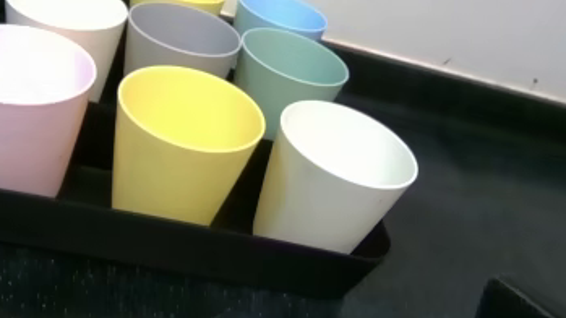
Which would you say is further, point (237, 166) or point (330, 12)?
point (330, 12)

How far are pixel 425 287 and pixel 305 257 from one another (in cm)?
12.4

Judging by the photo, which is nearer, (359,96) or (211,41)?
(211,41)

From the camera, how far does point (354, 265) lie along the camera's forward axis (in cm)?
32.2

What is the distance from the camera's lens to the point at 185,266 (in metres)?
0.309

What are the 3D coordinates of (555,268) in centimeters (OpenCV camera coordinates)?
(22.3, 9.0, 47.9)

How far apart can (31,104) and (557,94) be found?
26.76 inches

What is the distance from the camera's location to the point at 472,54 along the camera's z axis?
2.202ft

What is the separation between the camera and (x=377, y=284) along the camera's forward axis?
0.378 meters

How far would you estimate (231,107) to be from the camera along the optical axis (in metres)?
0.313

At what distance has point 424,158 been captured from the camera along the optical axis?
0.565 metres

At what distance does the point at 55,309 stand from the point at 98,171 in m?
0.110

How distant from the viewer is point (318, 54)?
0.424 m

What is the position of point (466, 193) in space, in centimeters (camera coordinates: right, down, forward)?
(17.1, 3.2, 53.3)

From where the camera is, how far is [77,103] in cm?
25.1

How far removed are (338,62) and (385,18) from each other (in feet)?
0.790

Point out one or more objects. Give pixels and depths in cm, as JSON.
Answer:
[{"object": "tray", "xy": [83, 239], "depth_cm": 28.2}]
